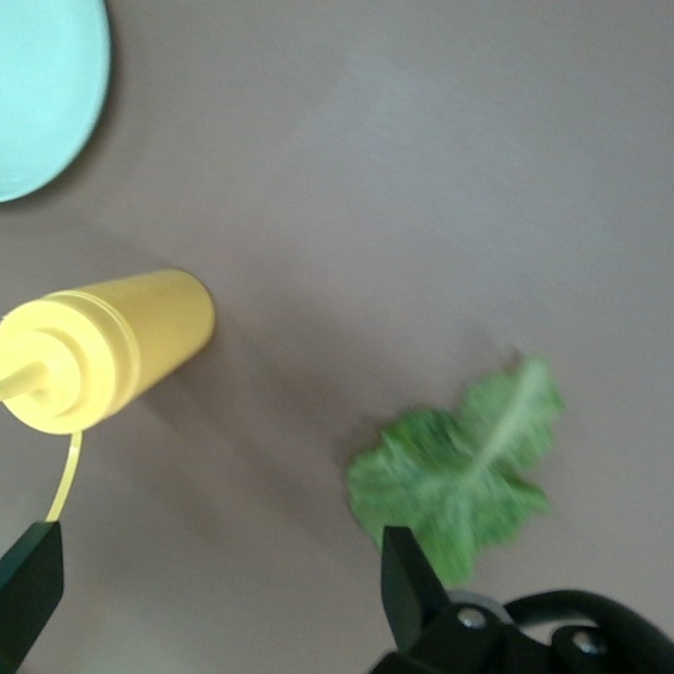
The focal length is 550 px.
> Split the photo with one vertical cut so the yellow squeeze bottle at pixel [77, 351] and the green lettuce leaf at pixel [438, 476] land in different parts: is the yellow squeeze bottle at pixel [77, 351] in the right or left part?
left
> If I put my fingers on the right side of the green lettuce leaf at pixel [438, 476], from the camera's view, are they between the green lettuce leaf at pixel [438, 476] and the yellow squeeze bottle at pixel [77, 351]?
no
